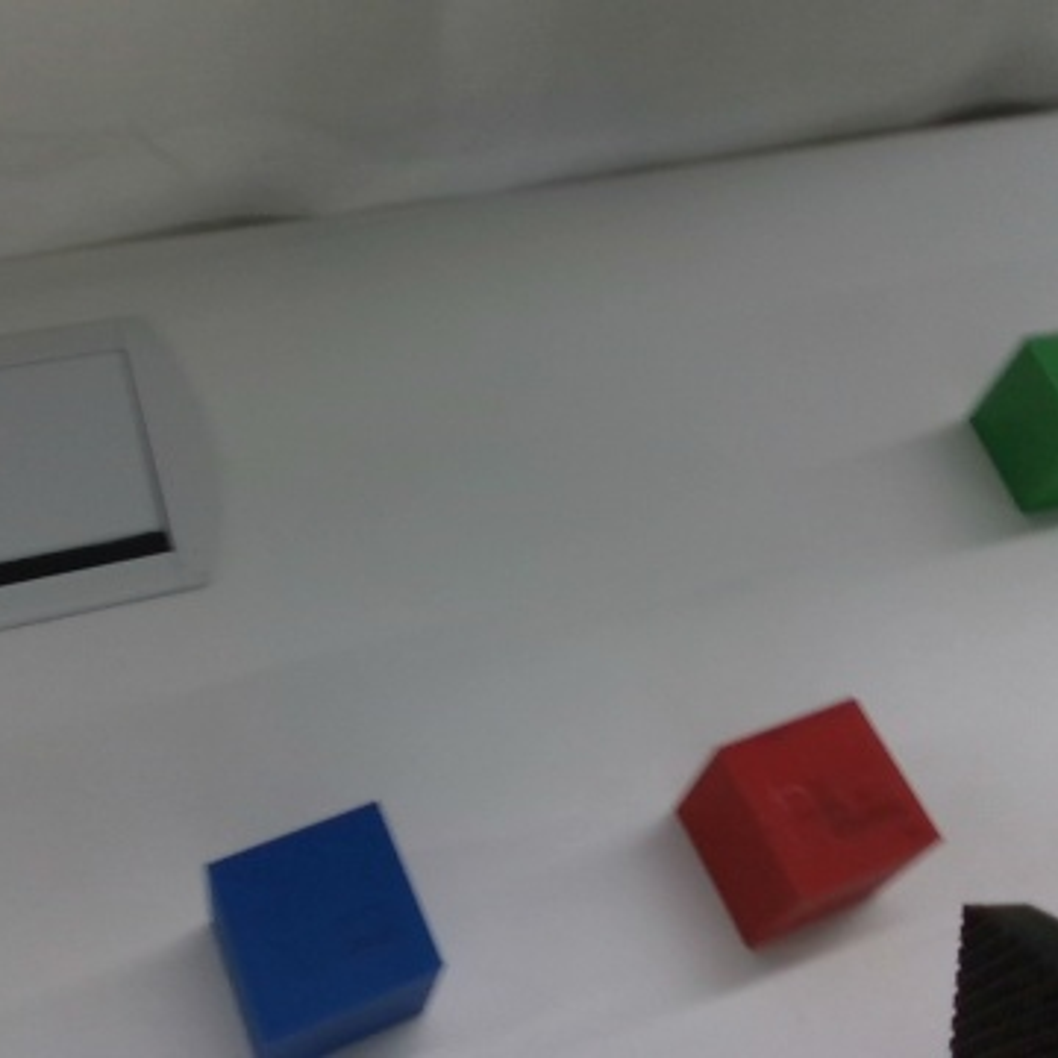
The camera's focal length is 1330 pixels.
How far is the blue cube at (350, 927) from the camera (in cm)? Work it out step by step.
Real size ~ 5.1 cm
Edge pixels: (229, 974), (418, 902)
Apparent size = sqrt((418 - 229)**2 + (974 - 902)**2) = 202 px
Distance from the camera = focal length * real size / apparent size = 1330 * 5.1 / 202 = 33.6 cm
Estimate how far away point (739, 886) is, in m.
0.385
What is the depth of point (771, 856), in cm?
36.1
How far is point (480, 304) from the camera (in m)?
0.503
